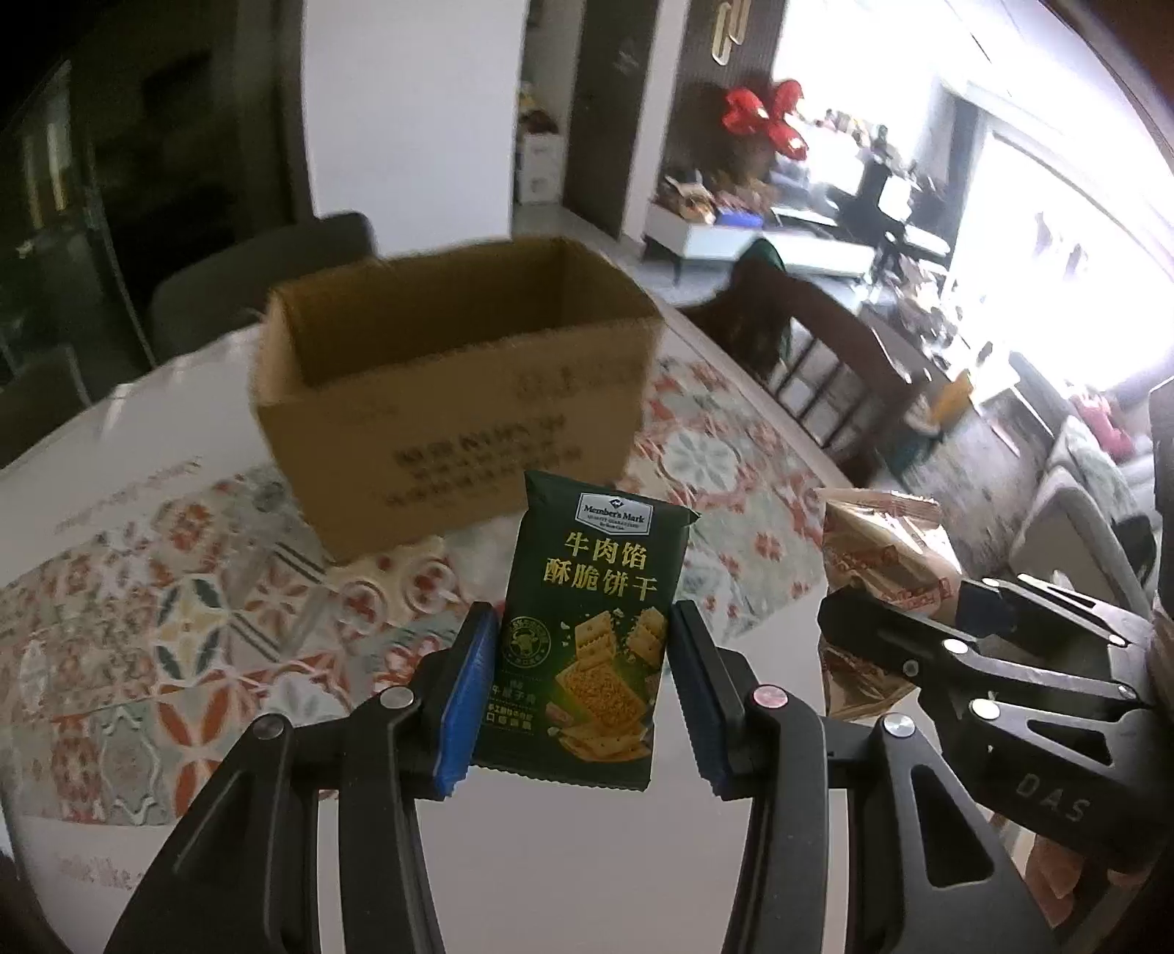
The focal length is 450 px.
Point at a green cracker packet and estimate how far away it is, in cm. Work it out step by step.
Position in the image: (588, 646)
Opposite edges: (502, 618), (665, 649)
Apparent size = sqrt((665 - 502)^2 + (649 - 618)^2) = 166 px
Physical size ≈ 4.3 cm
Distance from the camera = focal length * physical size / apparent size = 450 * 4.3 / 166 = 11.7 cm
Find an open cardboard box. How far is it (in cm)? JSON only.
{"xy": [455, 380], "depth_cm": 21.2}
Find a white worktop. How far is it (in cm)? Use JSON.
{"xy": [558, 864], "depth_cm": 19.0}
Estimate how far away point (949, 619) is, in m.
0.110
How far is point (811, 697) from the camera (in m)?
0.262
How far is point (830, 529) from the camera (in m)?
0.128
